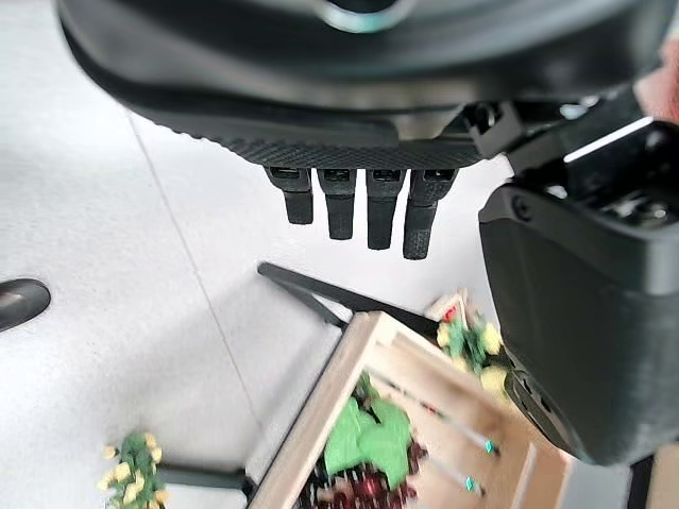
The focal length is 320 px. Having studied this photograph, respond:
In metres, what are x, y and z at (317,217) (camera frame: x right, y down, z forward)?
(-0.056, -0.097, 0.839)

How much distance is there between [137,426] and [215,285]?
0.297 meters

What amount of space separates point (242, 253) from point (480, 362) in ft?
1.724

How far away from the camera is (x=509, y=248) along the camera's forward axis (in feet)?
0.224

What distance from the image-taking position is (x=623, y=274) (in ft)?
0.156

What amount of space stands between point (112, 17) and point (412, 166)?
0.067 meters

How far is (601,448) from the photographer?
0.066 metres

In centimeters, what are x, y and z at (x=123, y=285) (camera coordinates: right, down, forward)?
(-37.3, 5.4, 57.3)

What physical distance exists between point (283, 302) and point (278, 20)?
2.596 ft

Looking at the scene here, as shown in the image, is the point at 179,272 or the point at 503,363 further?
the point at 179,272

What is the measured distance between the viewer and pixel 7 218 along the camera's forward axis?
46.6 cm

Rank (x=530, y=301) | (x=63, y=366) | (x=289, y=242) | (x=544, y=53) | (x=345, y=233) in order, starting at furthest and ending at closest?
(x=289, y=242) → (x=63, y=366) → (x=345, y=233) → (x=530, y=301) → (x=544, y=53)

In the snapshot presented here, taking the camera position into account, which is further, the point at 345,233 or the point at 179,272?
the point at 179,272

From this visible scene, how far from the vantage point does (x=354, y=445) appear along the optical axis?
14.70 inches

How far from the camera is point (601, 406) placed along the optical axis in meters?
0.062

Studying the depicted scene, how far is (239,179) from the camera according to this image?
685mm

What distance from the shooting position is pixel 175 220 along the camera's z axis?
0.614 meters

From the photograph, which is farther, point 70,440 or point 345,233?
point 70,440

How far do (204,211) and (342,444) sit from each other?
49.2cm

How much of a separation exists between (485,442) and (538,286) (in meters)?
0.596

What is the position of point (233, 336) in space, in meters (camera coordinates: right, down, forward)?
(-0.238, 0.184, 0.728)

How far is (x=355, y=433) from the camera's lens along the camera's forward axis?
38.1 centimetres

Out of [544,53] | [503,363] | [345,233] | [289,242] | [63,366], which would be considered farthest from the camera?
[289,242]
